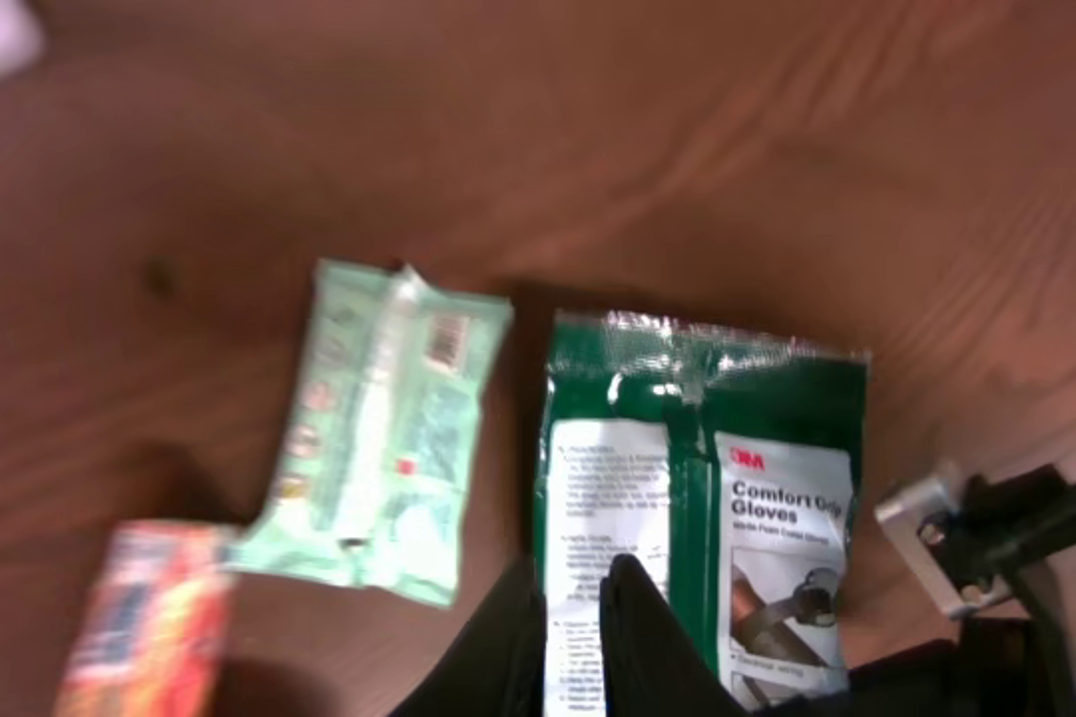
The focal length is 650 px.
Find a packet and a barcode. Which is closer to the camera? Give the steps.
Packet: at (148, 650), depth ≈ 20.2 cm
Barcode: at (449, 337), depth ≈ 29.1 cm
Compare the depths: 20.2 < 29.1
Closer to the camera: packet
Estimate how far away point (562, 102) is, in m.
0.350
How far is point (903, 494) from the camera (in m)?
0.195
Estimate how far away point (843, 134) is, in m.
0.393
